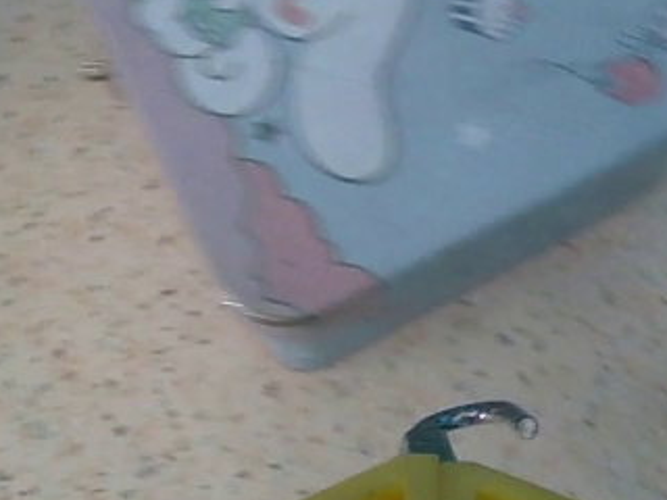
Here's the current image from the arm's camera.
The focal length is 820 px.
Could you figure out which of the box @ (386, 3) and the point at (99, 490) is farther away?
point at (99, 490)

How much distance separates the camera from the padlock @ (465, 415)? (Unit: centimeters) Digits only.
21.8

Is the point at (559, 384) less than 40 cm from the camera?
yes

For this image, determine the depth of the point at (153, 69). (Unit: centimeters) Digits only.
17.1

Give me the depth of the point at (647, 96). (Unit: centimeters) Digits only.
16.5

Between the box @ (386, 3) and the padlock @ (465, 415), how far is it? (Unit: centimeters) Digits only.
11.0

